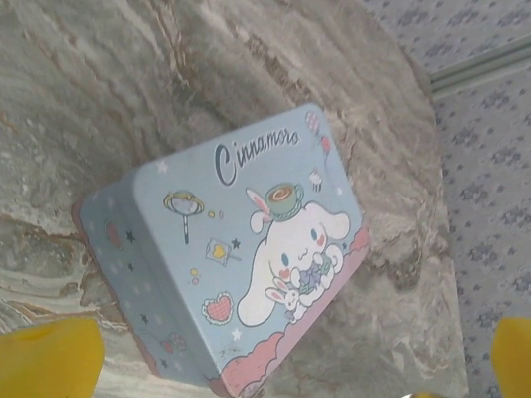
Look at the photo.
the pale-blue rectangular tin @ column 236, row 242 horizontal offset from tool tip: left: 32 mm
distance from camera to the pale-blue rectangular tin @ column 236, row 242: 210 mm
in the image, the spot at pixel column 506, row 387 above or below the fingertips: below
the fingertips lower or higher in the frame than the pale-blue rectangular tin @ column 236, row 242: lower
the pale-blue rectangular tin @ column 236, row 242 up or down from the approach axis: down
